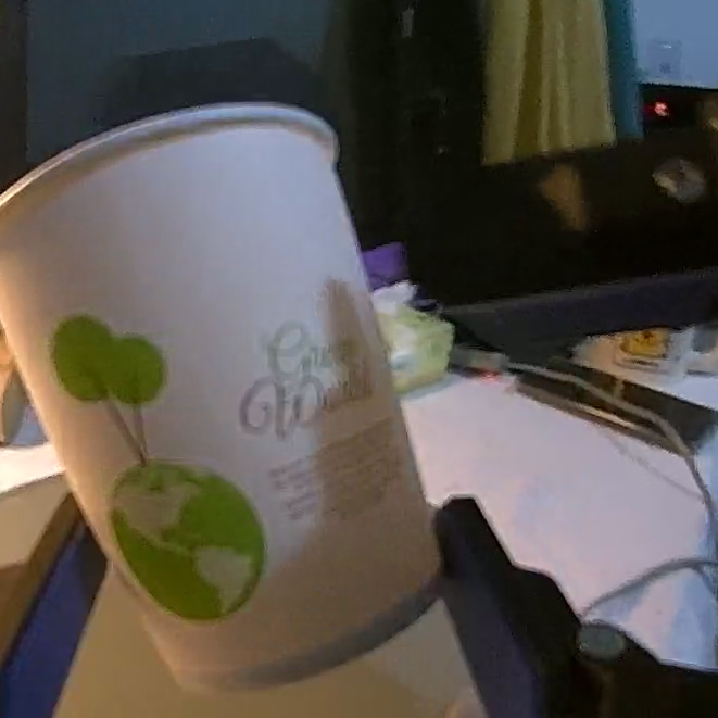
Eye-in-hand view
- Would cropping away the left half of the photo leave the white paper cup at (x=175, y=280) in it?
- No.
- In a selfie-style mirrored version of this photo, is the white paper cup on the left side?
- No.
